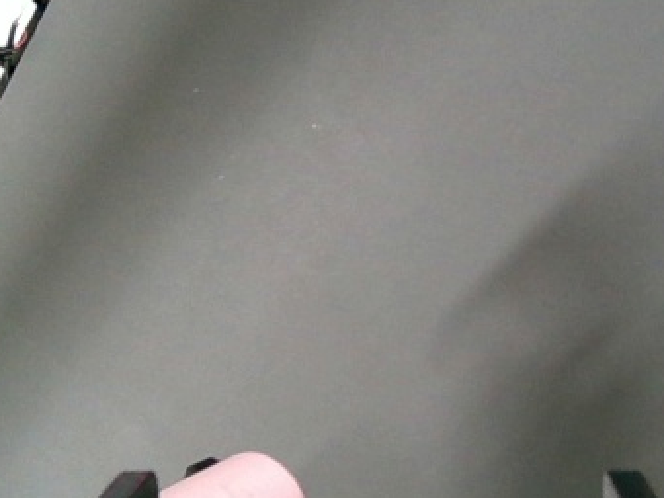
From where the picture was taken, the spot at pixel (100, 487) is about 0.814m away.
Judging by eye, the spot at pixel (370, 235) is 0.609m from the camera.
In this photo, of the spot at pixel (420, 182) and the spot at pixel (170, 379), the more distant one is the spot at pixel (170, 379).
The spot at pixel (608, 401) is at a depth of 0.583m.
The spot at pixel (469, 471) lies at roughly 0.649m from the camera.
From the viewpoint of this photo, the spot at pixel (155, 221) is 0.679m away.
Straight-line distance, the spot at pixel (155, 221) to the spot at pixel (100, 487): 0.313m.
